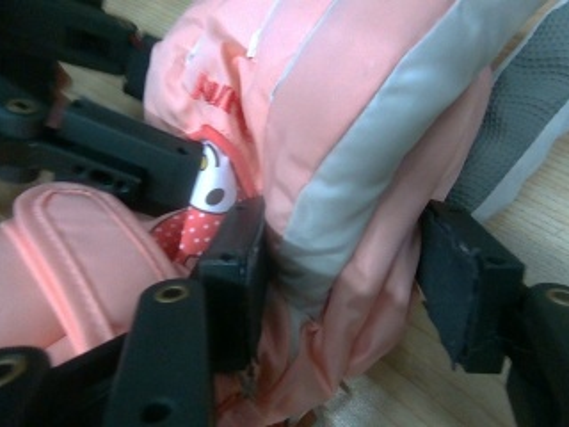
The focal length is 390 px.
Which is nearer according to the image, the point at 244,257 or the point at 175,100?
the point at 244,257

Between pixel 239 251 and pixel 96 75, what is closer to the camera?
pixel 239 251

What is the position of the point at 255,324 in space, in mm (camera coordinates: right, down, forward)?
(-6, 22, 76)

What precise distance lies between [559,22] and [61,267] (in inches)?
5.35

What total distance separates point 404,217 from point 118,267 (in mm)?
59

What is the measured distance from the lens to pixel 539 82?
0.101m

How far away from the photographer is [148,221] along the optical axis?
9.6 cm

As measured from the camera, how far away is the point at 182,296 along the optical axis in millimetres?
65

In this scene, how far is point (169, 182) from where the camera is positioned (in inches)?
3.60

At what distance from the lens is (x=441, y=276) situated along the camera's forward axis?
0.079 meters

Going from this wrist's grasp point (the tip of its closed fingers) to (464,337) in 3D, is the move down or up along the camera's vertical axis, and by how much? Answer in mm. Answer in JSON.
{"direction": "down", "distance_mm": 17}

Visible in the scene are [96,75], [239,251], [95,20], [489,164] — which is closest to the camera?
[239,251]

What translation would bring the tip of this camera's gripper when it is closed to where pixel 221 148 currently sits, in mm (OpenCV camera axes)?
(-33, -25, 2)

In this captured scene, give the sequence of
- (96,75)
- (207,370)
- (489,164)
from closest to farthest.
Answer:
(207,370), (489,164), (96,75)

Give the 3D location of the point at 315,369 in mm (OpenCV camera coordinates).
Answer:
(7, 36, 88)

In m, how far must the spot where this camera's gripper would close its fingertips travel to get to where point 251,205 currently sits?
0.032

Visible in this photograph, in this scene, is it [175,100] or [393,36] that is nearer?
[393,36]

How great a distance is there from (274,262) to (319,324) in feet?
0.057

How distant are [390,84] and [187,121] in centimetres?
7.9

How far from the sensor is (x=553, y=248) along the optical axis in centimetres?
11.3

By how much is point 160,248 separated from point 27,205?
0.091 ft

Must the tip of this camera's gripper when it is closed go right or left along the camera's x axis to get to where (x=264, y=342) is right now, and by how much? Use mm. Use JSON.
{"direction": "left", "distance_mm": 19}

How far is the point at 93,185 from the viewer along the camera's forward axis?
0.089 meters

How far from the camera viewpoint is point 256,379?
85mm

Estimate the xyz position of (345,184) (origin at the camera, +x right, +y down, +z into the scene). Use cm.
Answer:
(1.1, -0.5, 7.1)

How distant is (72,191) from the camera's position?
87 mm

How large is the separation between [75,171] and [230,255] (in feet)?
0.140
